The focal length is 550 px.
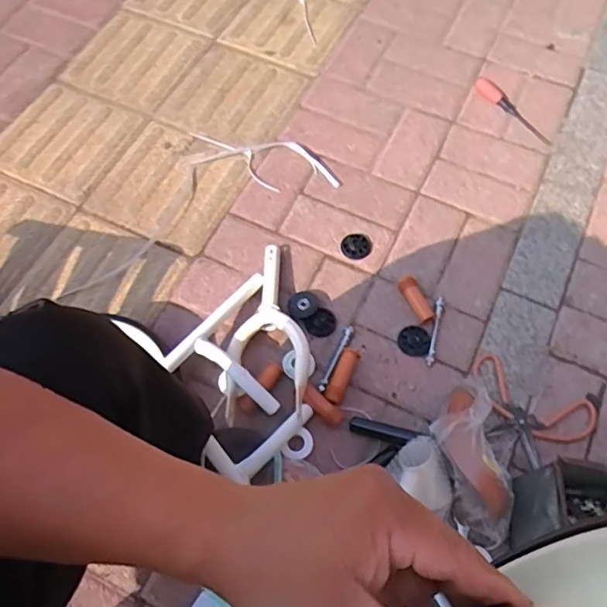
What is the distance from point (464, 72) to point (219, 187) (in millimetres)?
560

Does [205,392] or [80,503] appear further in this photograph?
[205,392]

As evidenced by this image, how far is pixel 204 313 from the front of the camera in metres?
0.88

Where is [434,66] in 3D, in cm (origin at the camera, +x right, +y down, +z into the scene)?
(26.9, -48.6, 113.1)

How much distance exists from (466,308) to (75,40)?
948 millimetres

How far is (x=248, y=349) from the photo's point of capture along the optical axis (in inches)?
34.98

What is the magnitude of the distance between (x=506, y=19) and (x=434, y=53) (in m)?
0.20

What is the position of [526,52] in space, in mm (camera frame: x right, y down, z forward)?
(466, -524, 1151)

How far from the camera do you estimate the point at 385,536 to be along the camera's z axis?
0.24 meters

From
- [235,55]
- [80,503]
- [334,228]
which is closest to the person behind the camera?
[80,503]

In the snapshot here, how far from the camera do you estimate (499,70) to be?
3.708ft

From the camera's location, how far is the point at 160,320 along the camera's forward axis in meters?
0.90

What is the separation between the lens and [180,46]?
1.13 m

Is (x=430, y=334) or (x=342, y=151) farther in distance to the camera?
(x=342, y=151)

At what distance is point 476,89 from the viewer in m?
1.11

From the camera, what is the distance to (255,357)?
0.90 metres

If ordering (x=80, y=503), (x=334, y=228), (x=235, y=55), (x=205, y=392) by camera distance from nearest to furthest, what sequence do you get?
(x=80, y=503) → (x=205, y=392) → (x=334, y=228) → (x=235, y=55)

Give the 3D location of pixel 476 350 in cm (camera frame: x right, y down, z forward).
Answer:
(27.8, 7.5, 88.8)

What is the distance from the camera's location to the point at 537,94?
1106mm

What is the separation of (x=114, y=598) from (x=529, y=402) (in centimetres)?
65.2

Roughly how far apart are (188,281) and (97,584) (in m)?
0.46

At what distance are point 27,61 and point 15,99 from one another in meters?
0.08

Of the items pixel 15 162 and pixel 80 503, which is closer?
pixel 80 503
